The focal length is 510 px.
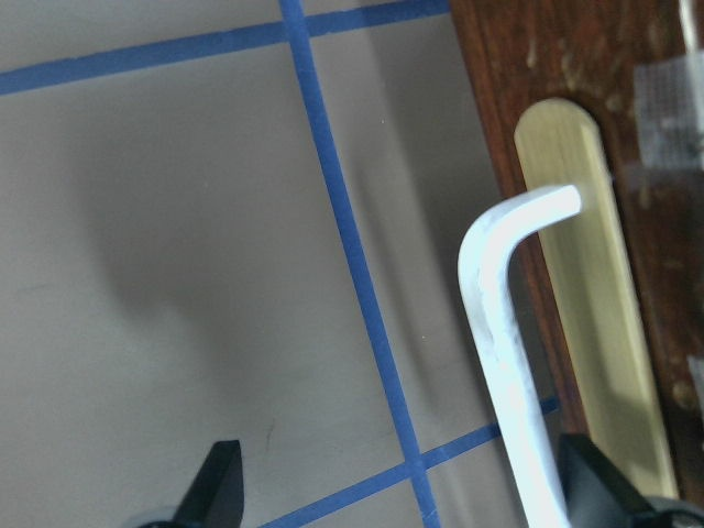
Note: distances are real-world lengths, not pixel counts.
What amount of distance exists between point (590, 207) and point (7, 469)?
26.1cm

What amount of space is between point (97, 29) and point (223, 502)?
0.677ft

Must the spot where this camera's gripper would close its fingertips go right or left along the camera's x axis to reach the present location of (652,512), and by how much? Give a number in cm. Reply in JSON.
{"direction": "right", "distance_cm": 5.1}

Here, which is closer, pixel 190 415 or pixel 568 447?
pixel 568 447

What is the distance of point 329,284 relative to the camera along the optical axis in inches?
10.43

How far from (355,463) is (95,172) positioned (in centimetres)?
19.6

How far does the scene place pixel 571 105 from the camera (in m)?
0.14

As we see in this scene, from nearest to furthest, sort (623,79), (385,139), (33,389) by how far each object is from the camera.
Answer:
(623,79), (33,389), (385,139)

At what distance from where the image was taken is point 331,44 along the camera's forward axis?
256 mm

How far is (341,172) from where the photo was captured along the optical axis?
0.26 meters

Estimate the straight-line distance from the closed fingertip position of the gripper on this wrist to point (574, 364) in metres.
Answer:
0.07

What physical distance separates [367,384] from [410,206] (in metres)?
0.10

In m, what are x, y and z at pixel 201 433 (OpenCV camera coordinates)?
(-0.075, 0.083, 0.251)

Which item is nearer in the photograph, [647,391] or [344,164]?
[647,391]

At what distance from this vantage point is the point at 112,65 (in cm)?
22.7

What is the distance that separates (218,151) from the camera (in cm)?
24.3

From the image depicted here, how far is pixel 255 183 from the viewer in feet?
0.82

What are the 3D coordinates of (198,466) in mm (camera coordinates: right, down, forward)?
(-77, 99, 252)

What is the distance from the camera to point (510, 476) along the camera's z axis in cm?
31.0

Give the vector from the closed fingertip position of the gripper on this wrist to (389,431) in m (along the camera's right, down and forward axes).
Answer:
(0.007, 0.034, 0.122)

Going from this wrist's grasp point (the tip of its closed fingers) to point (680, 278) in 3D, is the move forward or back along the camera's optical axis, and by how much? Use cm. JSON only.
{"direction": "back", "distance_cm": 2.5}

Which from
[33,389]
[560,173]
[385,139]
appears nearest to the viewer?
[560,173]

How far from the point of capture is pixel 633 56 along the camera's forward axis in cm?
12.6

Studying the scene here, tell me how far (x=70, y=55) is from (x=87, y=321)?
118 millimetres

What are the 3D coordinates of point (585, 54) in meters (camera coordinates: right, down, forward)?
(0.062, -0.057, 0.137)

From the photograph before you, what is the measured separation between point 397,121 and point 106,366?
188 millimetres

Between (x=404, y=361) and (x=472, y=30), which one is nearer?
(x=472, y=30)
